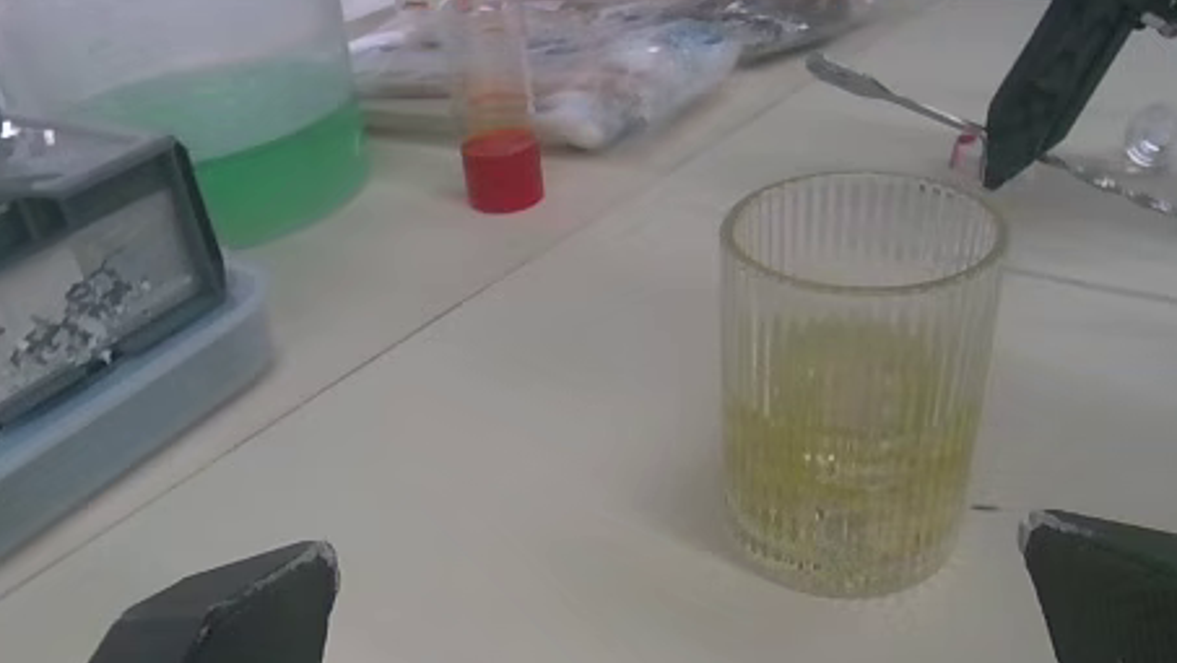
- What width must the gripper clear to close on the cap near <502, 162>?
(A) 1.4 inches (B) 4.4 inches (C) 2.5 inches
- A
